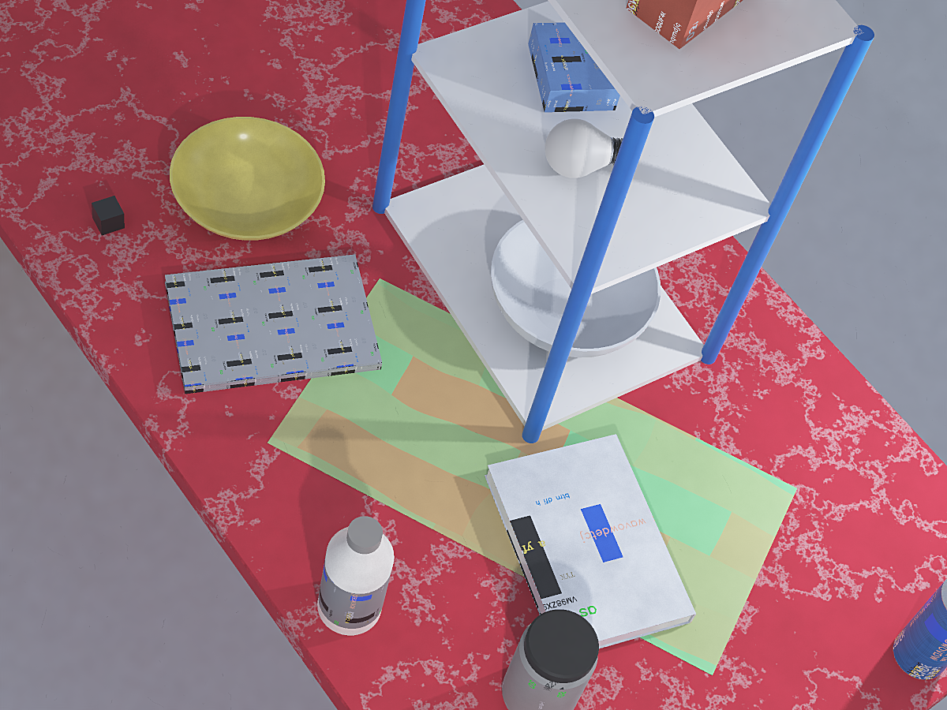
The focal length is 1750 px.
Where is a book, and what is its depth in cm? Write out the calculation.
Position in the image: (589, 539)
Edge pixels: (552, 450), (628, 640)
Size in pixels = √((628 − 552)² + (640 − 450)²) = 205 px
Physical size ≈ 20.4 cm
Distance from the camera = focal length × physical size ÷ size in pixels = 1750 × 20.4 ÷ 205 = 174.1 cm
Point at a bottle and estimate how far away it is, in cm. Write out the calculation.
Position in the image: (355, 577)
Edge pixels: (323, 569), (388, 581)
Size in pixels = √((388 − 323)² + (581 − 569)²) = 66 px
Physical size ≈ 5.8 cm
Distance from the camera = focal length × physical size ÷ size in pixels = 1750 × 5.8 ÷ 66 = 153.8 cm
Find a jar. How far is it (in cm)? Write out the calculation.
Position in the image: (552, 663)
Edge pixels: (515, 650), (588, 680)
Size in pixels = √((588 − 515)² + (680 − 650)²) = 79 px
Physical size ≈ 6.8 cm
Distance from the camera = focal length × physical size ÷ size in pixels = 1750 × 6.8 ÷ 79 = 150.6 cm
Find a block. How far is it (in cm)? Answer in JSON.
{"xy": [108, 215], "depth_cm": 179.6}
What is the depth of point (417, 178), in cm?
191.5
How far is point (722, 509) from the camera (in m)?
1.745
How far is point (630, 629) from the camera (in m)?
1.634
